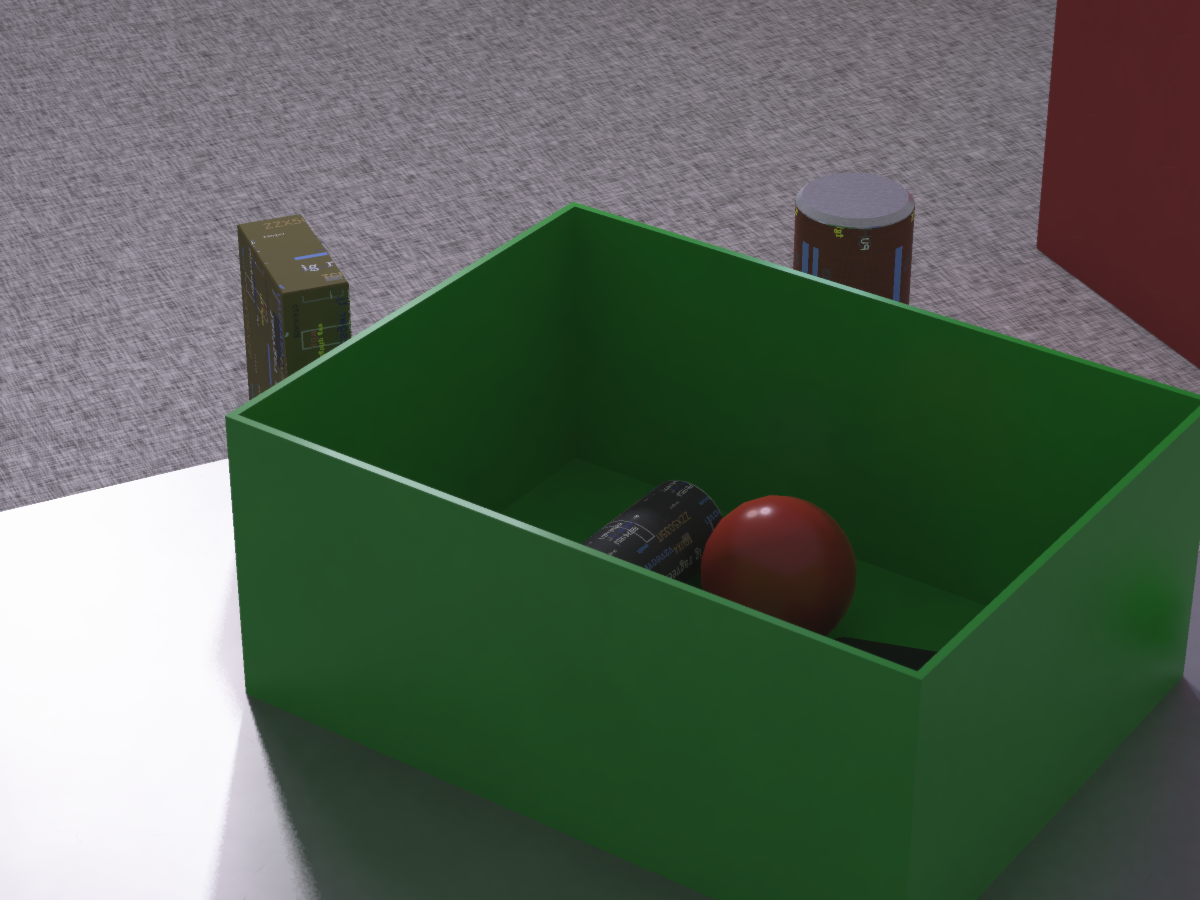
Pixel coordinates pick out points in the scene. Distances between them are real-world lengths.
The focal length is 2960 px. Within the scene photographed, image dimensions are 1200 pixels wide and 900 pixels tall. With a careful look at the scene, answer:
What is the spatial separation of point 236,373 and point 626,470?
1969mm

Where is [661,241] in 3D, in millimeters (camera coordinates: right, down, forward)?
(35, -117, 1662)

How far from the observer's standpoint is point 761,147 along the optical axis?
423.5cm

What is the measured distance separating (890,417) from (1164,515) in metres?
0.191

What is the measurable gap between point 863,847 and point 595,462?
468 mm

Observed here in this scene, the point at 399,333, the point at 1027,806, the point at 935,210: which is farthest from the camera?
the point at 935,210

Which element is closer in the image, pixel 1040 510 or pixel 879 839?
pixel 879 839

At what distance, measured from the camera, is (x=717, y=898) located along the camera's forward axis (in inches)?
55.95

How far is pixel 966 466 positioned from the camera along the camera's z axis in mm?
1603

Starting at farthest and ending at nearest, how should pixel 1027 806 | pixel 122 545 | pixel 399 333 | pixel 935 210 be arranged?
pixel 935 210 > pixel 122 545 > pixel 399 333 > pixel 1027 806

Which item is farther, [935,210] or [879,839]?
[935,210]

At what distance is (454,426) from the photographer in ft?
5.422

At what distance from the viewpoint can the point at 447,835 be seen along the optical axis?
1.465 m

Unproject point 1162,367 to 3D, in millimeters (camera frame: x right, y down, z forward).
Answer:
(699, -102, 3676)

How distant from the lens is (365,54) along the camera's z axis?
14.849 feet

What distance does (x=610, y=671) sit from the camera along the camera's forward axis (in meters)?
1.398

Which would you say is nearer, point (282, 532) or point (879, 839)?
point (879, 839)

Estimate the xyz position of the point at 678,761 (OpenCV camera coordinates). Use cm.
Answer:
(3.7, 14.7, 139.7)

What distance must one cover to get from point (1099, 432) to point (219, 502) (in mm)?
522

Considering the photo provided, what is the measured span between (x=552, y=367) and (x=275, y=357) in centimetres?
16.8

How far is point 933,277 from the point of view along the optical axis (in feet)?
12.750

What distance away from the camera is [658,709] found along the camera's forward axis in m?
1.390

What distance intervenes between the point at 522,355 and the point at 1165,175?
2104mm
